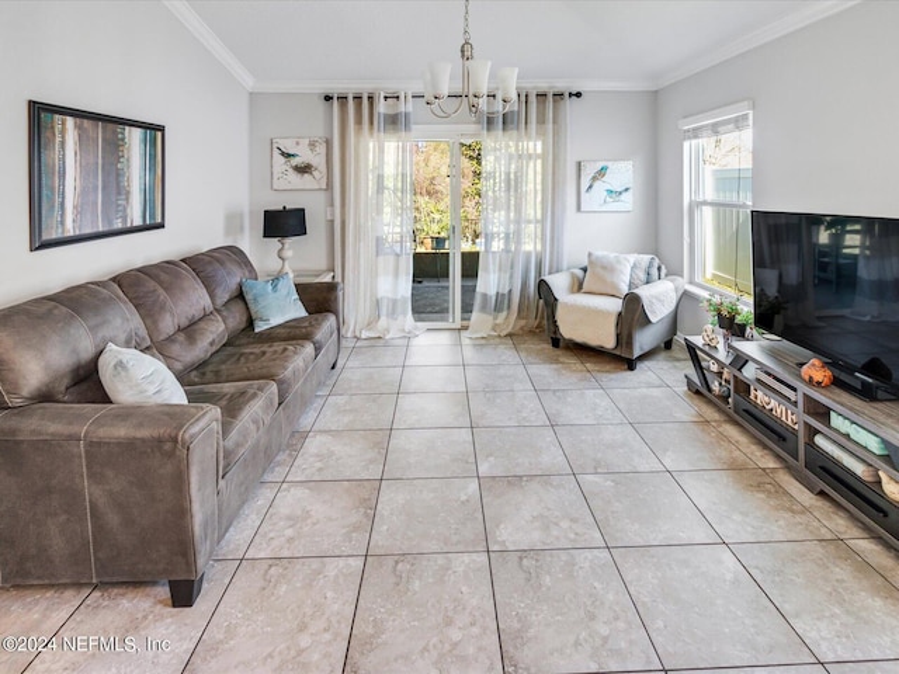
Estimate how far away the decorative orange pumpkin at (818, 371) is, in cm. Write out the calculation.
Edge pixels: (800, 373), (832, 373)
Physical span: about 15.1 cm
Apparent span = 832 - 800 = 32 px
Focal length: about 590 px
Distance from the camera = focal length * physical span / apparent span = 590 * 15.1 / 32 = 278.4 cm
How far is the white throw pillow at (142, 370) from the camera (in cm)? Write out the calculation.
Edge pixels: (100, 381), (179, 381)
Physical span: about 30.7 cm
Apparent span = 179 - 100 = 79 px
Distance from the camera = focal length * physical span / apparent span = 590 * 30.7 / 79 = 229.3 cm
